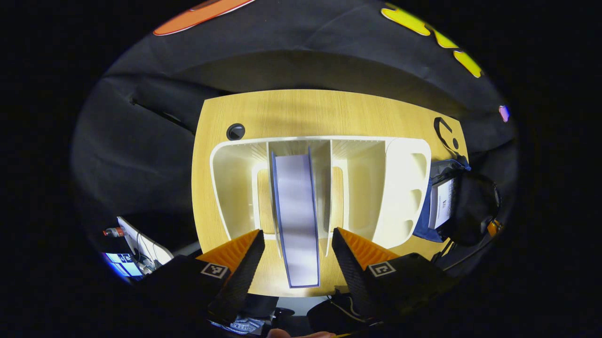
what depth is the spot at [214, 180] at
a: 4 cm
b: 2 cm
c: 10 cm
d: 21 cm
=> d
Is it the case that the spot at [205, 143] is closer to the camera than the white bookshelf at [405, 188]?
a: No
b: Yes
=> a
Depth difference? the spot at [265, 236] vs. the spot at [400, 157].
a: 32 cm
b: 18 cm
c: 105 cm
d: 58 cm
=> b
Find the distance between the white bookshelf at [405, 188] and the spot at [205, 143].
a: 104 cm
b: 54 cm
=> b
